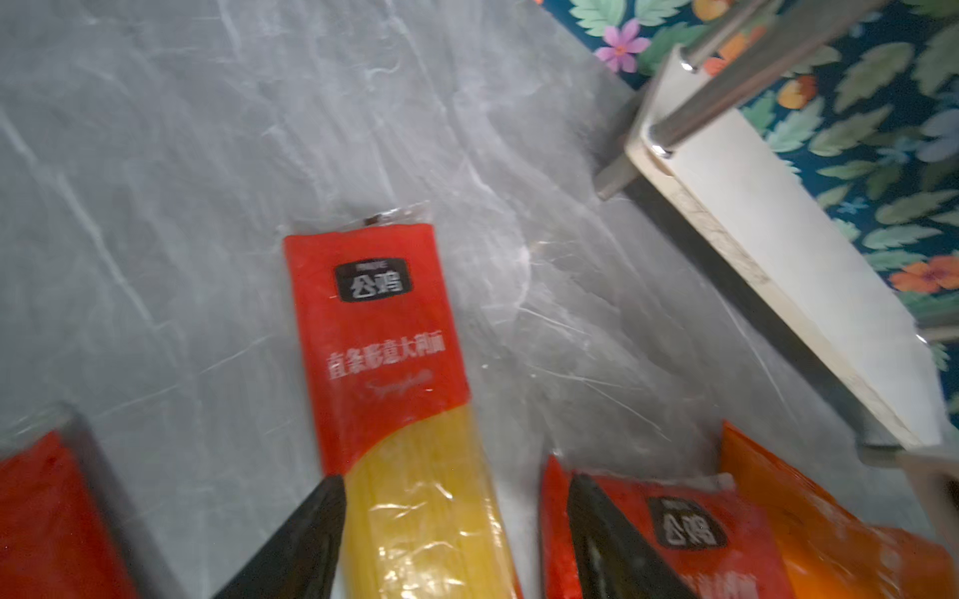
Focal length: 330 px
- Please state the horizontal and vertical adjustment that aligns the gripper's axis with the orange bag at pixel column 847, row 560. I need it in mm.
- right: 275 mm / down: 174 mm
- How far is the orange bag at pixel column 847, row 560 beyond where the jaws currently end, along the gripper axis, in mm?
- about 72 mm
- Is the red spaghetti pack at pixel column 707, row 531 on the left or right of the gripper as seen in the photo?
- right
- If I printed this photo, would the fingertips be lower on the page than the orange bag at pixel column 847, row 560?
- no
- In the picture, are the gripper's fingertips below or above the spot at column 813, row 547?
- above
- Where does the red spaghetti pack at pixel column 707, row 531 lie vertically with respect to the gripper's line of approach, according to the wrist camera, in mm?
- down: 118 mm
